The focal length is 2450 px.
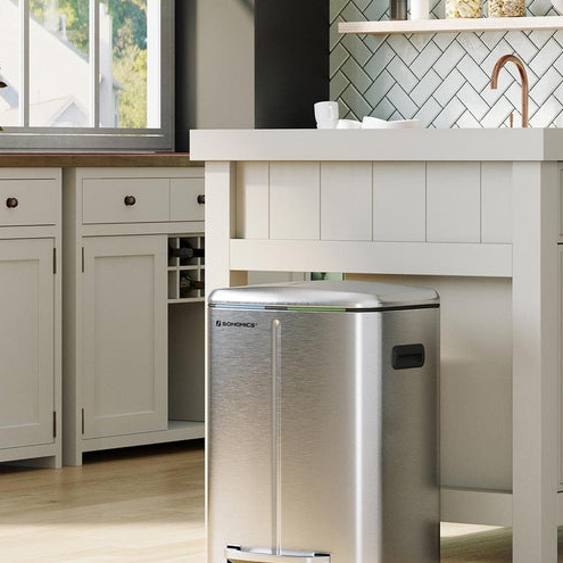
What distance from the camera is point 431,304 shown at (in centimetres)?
488

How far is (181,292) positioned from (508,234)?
2809mm

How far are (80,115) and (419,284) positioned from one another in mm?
3207

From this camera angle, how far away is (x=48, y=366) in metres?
7.01

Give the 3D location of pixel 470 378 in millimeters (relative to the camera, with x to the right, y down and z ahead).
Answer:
(396, 203, 5157)

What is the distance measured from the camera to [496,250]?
4.98 metres

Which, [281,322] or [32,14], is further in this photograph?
[32,14]

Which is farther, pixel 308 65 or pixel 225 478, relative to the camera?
pixel 308 65

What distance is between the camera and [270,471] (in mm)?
4826

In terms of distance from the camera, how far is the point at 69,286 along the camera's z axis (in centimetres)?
712

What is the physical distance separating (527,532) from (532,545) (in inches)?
1.1

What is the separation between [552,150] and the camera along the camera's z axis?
4875 mm

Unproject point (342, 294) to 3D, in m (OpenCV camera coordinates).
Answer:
(0.12, 0.02, 4.79)

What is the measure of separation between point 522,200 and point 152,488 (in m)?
1.91

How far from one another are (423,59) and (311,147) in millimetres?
3237

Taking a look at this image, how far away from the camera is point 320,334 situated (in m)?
4.76

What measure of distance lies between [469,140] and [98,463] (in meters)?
2.54

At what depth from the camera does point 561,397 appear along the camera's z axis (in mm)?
4993

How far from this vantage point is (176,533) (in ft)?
18.1

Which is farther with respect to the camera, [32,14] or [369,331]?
[32,14]

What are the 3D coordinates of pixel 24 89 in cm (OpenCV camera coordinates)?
(-84, -62, 797)
